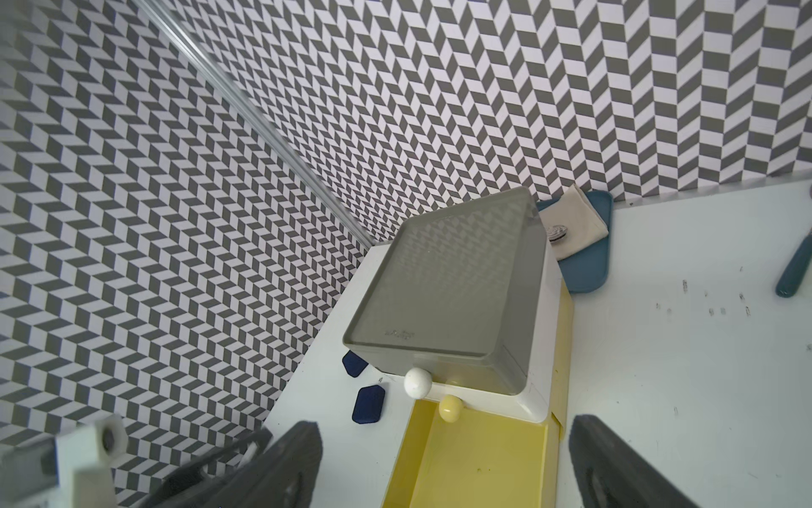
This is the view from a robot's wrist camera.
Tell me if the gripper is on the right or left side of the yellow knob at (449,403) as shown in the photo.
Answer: left
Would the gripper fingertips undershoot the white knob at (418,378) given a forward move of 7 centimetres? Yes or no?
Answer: yes
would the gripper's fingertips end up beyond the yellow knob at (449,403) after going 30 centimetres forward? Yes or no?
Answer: yes
